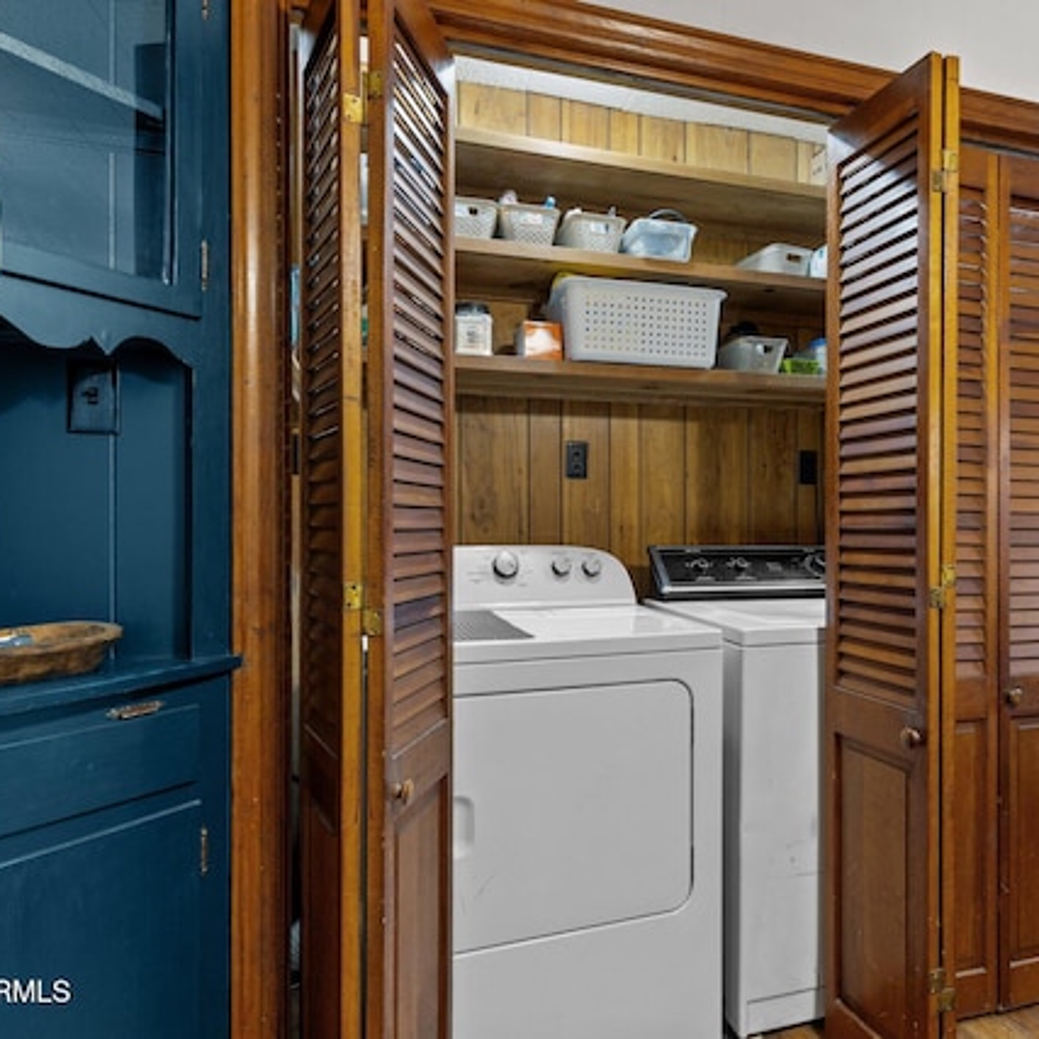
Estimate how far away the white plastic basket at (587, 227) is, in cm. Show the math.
Opposite edges: (559, 224), (623, 234)
Actual size ~ 16.8 cm
Apparent size = sqrt((623 - 559)**2 + (234 - 224)**2) = 65 px
Focal length ~ 830 px
Depth = focal length * actual size / apparent size = 830 * 16.8 / 65 = 214.5 cm
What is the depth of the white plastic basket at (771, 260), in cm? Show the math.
Opposite edges: (737, 262), (810, 269)
Actual size ~ 20.5 cm
Apparent size = sqrt((810 - 737)**2 + (269 - 262)**2) = 73 px
Depth = focal length * actual size / apparent size = 830 * 20.5 / 73 = 233.1 cm
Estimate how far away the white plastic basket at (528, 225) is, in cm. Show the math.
Opposite edges: (497, 217), (558, 224)
Actual size ~ 15.5 cm
Apparent size = sqrt((558 - 497)**2 + (224 - 217)**2) = 61 px
Depth = focal length * actual size / apparent size = 830 * 15.5 / 61 = 210.9 cm
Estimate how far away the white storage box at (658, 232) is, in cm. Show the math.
Opposite edges: (622, 236), (696, 235)
Actual size ~ 19.3 cm
Apparent size = sqrt((696 - 622)**2 + (236 - 235)**2) = 74 px
Depth = focal length * actual size / apparent size = 830 * 19.3 / 74 = 216.5 cm
